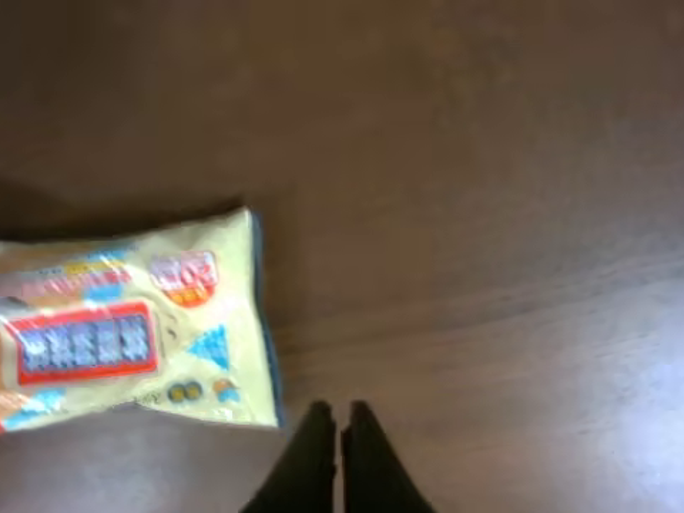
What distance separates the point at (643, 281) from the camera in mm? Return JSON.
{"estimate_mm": 252}
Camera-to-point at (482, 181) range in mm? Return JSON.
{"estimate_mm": 254}
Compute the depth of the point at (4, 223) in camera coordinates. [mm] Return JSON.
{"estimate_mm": 306}
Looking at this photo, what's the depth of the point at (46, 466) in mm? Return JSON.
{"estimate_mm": 343}
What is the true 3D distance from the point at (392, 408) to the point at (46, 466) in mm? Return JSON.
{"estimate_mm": 268}
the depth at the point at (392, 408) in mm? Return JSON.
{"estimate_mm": 290}
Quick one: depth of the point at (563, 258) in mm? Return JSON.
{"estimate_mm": 256}
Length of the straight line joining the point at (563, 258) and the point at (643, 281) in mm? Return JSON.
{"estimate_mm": 44}
